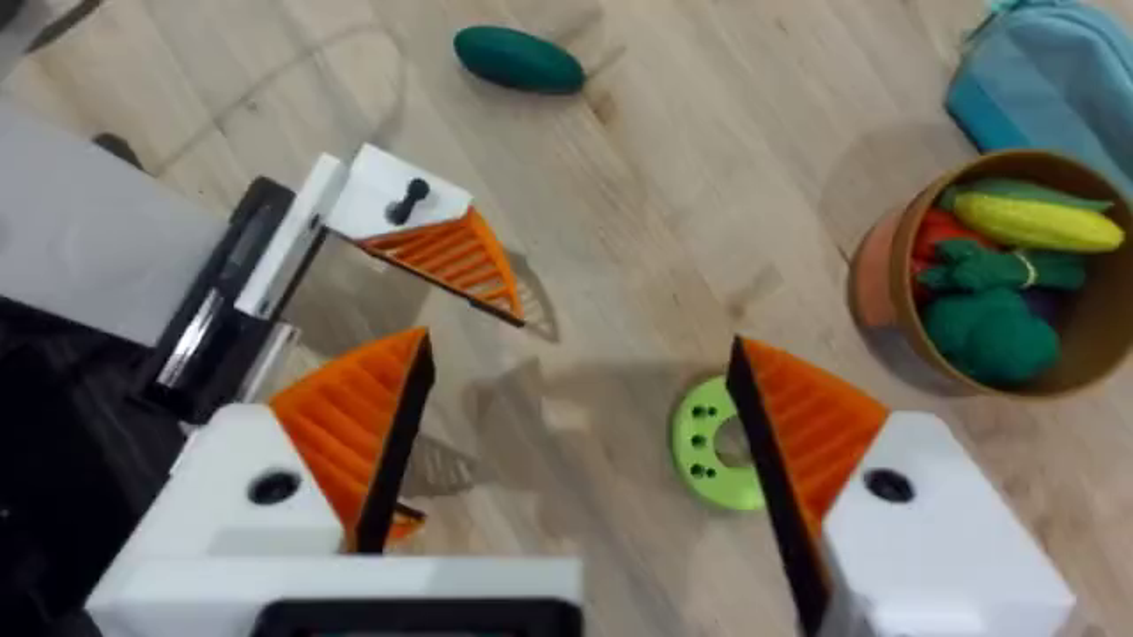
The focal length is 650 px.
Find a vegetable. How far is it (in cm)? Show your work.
Pixel: (517, 59)
Edge pixels: (454, 42), (586, 80)
Span in pixels = √((586 - 454)² + (80 - 42)²) = 137 px
Physical span ≈ 9.2 cm
Depth = focal length × physical span / span in pixels = 650 × 9.2 / 137 = 43.6 cm
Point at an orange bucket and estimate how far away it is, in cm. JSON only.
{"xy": [965, 292], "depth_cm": 37.1}
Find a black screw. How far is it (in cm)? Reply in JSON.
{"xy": [411, 197], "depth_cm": 27.0}
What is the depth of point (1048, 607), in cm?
9.4
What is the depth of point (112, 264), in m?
0.212
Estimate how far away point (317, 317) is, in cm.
45.0
